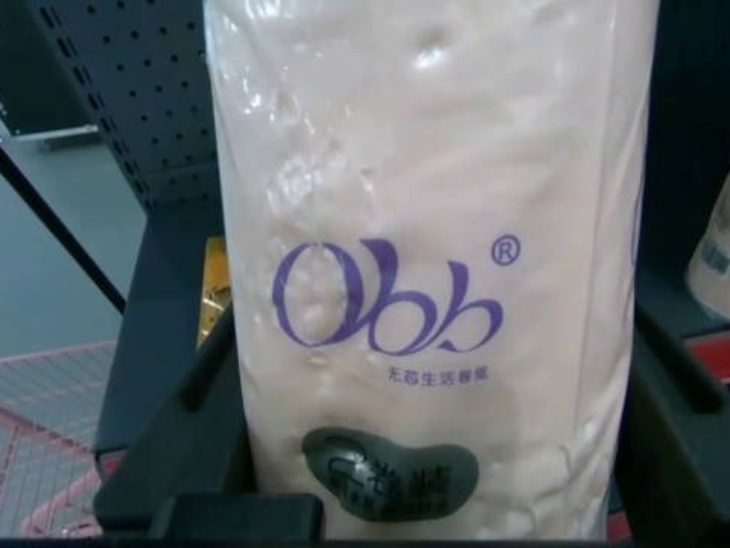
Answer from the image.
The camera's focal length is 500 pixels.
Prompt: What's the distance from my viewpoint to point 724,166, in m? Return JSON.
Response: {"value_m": 0.510}

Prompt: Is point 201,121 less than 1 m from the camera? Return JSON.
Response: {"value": true}

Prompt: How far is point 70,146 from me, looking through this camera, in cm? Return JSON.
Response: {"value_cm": 243.8}

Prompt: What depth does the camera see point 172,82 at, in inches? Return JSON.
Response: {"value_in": 19.7}

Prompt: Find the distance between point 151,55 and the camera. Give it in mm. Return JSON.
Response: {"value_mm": 482}

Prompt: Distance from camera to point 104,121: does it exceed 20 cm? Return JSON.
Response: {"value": true}

